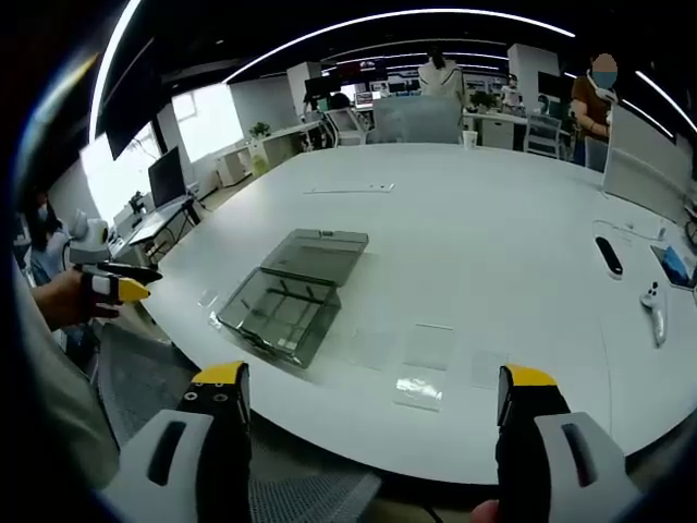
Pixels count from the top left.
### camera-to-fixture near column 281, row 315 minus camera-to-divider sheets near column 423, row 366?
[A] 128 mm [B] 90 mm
B

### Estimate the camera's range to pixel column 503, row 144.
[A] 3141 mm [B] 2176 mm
B

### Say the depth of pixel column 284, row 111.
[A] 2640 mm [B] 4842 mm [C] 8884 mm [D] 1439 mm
B

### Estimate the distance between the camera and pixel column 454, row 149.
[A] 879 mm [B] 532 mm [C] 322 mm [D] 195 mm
A

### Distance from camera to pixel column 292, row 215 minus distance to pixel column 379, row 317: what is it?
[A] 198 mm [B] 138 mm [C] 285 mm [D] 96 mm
C

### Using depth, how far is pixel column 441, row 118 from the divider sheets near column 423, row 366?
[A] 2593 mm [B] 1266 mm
B

